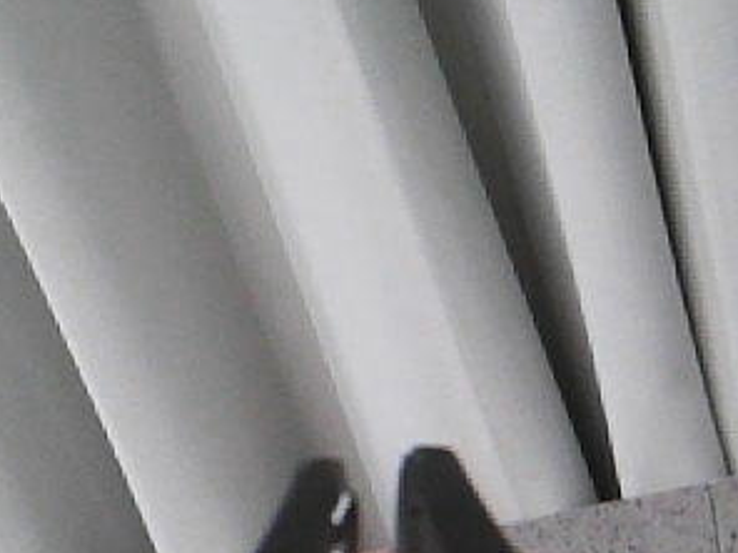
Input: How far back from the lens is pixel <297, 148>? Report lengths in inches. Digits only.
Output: 17.9
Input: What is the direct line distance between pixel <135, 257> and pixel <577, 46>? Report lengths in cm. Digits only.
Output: 19.3
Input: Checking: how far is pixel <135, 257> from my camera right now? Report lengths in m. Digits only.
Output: 0.488
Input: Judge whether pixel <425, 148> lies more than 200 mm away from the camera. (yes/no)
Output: yes
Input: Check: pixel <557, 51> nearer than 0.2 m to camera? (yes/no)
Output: no
